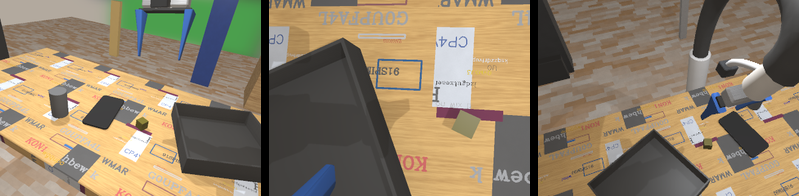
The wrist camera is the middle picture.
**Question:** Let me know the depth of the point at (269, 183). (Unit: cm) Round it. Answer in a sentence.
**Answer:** Seen from the camera, the point at (269, 183) lies at a depth of 35 cm.

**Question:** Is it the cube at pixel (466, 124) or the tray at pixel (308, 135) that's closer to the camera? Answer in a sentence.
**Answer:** Comparing how far the cube at pixel (466, 124) and the tray at pixel (308, 135) are from the camera, the nearer is the cube.

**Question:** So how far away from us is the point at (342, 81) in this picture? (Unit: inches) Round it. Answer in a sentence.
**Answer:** Along the camera's viewing axis, the point at (342, 81) is 13 in out.

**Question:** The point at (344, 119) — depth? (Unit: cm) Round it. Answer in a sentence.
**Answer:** Measured from the camera, the point at (344, 119) is 33 cm away.

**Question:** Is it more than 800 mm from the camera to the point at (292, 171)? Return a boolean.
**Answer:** false

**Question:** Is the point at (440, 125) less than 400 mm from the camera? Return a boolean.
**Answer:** true

